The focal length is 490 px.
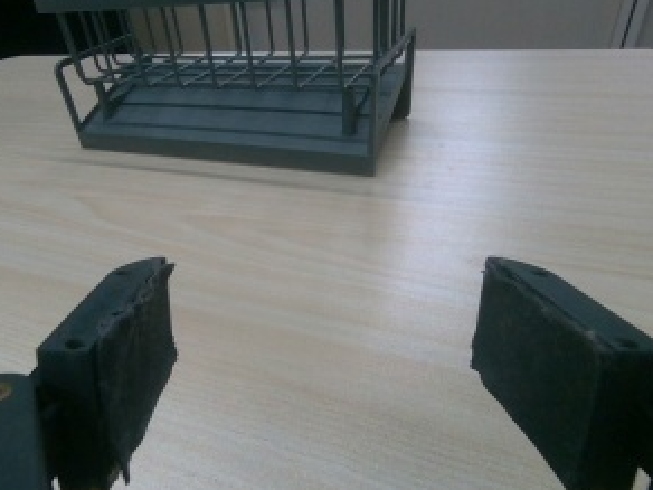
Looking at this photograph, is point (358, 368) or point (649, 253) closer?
point (358, 368)

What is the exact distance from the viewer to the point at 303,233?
0.807 feet

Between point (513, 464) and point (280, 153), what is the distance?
21.2cm

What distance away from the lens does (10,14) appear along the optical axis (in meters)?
0.874

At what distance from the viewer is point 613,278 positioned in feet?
0.688

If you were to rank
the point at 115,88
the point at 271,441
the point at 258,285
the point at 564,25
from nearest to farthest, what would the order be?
the point at 271,441 → the point at 258,285 → the point at 115,88 → the point at 564,25

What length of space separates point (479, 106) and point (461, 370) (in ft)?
0.838

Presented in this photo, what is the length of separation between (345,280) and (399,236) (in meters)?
0.042

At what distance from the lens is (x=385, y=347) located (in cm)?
18.3

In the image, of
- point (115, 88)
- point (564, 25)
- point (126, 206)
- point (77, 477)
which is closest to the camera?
point (77, 477)

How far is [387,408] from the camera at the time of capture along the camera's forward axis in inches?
6.34

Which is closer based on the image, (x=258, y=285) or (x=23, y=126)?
(x=258, y=285)

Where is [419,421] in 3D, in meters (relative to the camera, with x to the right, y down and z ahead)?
(0.029, 0.056, 0.157)

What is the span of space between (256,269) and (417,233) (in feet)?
0.263

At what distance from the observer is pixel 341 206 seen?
0.264 m

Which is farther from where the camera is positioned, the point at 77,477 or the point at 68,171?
the point at 68,171

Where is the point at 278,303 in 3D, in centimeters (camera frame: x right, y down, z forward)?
(-2.1, 2.5, 20.4)

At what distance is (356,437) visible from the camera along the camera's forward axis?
0.153 metres

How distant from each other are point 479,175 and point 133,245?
7.68 inches

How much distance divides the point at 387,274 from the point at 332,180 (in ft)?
0.300

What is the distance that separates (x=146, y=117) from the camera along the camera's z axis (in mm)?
344

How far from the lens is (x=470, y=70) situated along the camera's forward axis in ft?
1.448

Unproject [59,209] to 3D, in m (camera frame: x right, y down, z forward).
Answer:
(-0.160, -0.022, 0.278)
